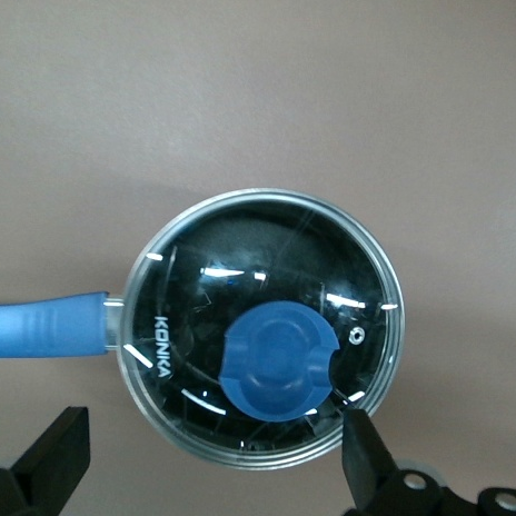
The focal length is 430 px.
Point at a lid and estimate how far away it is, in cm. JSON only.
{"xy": [261, 327], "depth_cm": 21.6}
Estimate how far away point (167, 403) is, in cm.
26.0
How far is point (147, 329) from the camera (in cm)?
24.8
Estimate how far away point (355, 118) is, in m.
0.334
